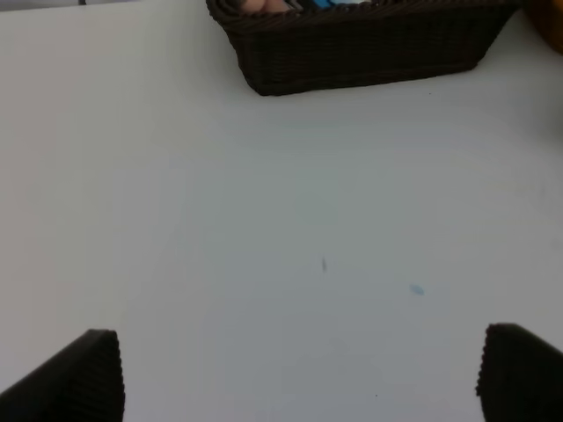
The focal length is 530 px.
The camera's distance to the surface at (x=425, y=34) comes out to 16.7 inches.
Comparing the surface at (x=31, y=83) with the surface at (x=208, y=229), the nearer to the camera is the surface at (x=208, y=229).
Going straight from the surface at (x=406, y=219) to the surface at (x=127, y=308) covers 8.4 inches.
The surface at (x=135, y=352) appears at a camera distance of 13.8 inches.
